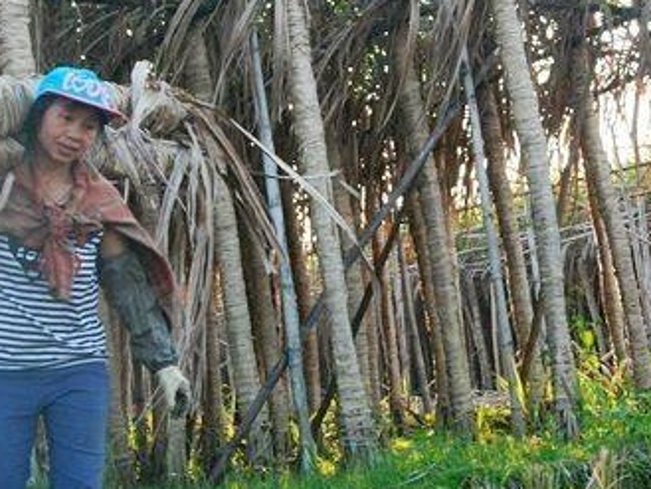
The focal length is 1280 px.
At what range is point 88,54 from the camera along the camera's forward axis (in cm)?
625

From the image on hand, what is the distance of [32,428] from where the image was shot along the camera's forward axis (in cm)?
340

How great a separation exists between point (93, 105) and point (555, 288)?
119 inches

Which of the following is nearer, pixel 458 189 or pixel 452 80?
pixel 452 80

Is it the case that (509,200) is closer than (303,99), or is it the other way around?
(303,99)

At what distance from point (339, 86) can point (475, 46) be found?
74 centimetres

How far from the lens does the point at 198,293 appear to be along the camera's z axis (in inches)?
188

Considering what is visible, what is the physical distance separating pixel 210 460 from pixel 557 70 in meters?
2.75

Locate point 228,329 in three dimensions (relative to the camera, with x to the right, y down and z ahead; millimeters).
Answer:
(-440, 387, 5852)

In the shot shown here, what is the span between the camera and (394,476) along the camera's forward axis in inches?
194

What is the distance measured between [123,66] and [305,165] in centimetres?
110

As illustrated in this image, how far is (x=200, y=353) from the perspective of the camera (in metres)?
5.27

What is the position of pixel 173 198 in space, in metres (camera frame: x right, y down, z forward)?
(-0.51, -0.15, 4.34)

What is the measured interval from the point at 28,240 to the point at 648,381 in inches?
166

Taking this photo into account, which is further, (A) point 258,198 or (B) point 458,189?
(B) point 458,189

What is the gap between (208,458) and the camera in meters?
6.34

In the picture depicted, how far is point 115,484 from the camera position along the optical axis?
567 centimetres

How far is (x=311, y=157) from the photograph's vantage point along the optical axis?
5742 mm

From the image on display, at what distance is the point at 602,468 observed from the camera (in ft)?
14.2

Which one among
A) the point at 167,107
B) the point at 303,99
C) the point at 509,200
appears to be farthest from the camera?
the point at 509,200

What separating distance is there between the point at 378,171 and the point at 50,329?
3778 millimetres

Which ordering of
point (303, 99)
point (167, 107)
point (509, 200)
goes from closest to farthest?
point (167, 107)
point (303, 99)
point (509, 200)

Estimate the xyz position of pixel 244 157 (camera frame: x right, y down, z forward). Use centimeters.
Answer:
(-41, -44, 645)
